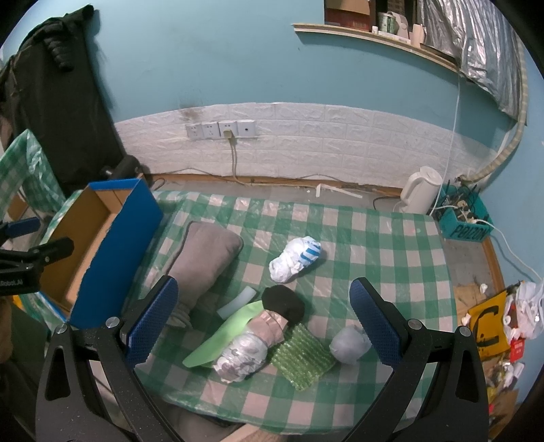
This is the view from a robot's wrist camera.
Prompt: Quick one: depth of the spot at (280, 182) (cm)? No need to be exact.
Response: Approx. 103 cm.

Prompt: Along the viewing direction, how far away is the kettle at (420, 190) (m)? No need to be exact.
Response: Approx. 0.69 m.

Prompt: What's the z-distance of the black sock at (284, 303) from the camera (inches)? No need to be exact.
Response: Approx. 11 in.

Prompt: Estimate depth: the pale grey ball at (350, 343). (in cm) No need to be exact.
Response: Approx. 22 cm.

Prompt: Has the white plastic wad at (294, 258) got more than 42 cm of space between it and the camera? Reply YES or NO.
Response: NO.

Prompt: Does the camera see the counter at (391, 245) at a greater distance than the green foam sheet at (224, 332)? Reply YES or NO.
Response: YES.

